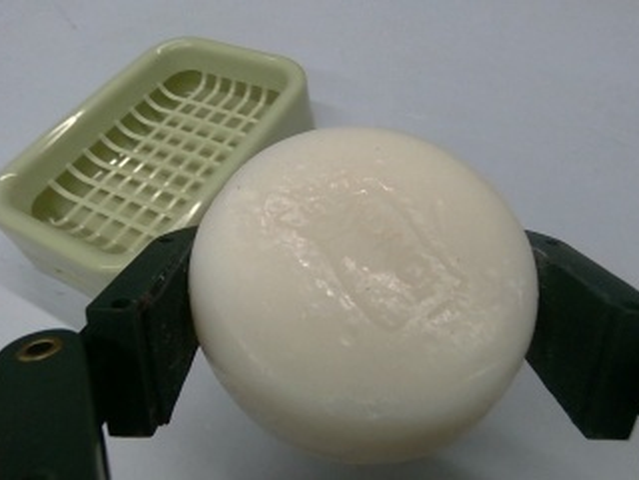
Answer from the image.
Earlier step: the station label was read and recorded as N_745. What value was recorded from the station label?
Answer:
N_745
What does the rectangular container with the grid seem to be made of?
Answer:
Plastic
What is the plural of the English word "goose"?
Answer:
Geese
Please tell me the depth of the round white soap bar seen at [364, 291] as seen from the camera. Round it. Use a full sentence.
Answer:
In camera coordinates, the round white soap bar seen at [364, 291] has a depth of 7 cm.
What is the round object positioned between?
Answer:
The two dark gripper jaws
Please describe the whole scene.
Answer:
A dark gripper holds a round, off-white object with a worn, shiny top. Behind it to the left is a pale green rectangular tray with a grid inside. Both are seen against a plain, pale bluish-grey surface.
